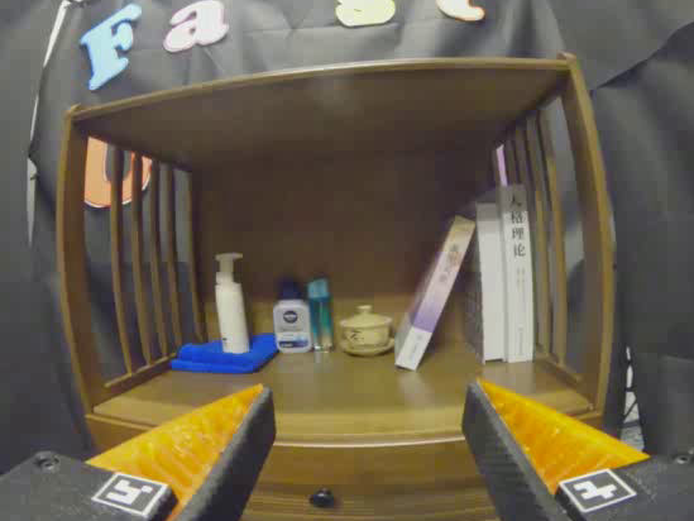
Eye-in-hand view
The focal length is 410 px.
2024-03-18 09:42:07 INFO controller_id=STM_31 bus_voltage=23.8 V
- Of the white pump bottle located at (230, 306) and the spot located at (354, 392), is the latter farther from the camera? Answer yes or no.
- no
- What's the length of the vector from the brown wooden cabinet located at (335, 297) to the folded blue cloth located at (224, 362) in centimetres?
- roughly 22.8 centimetres
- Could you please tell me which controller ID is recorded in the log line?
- The controller ID is STM_31.
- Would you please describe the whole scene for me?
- A brown wooden cabinet with an open shelf and slatted sides stands in front of dark fabric, with colourful letters hanging above it. On the shelf are several bottles, a folded blue cloth, a small lidded cup and some books. Two gripper fingers with orange parts reach in from the bottom of the view.
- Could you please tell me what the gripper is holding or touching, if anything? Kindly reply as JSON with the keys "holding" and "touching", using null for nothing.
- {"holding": null, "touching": null}
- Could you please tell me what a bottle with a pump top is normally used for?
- It is normally used to dispense a liquid, such as soap or lotion, by pressing the top.
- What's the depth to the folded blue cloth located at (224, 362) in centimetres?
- About 56.1 centimetres from the camera.
